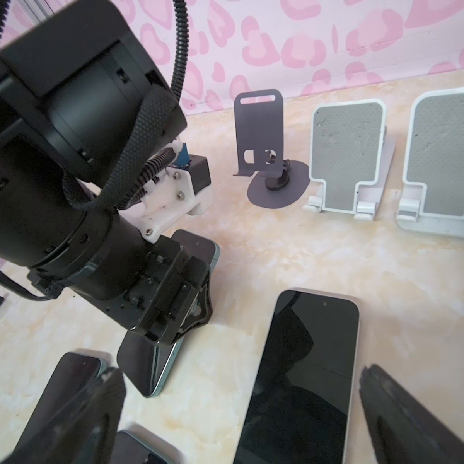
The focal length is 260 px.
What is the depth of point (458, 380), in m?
0.170
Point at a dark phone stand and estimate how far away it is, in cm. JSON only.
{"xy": [260, 136], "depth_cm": 28.6}
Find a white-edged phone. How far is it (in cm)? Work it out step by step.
Pixel: (307, 362)
Opposite edges: (256, 376), (351, 387)
Apparent size = √((351 − 256)² + (387 − 376)²) = 96 px
True size ≈ 7.1 cm
Distance from the camera = focal length × true size ÷ apparent size = 260 × 7.1 ÷ 96 = 19.2 cm
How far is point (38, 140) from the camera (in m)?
0.108
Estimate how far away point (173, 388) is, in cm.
23.8
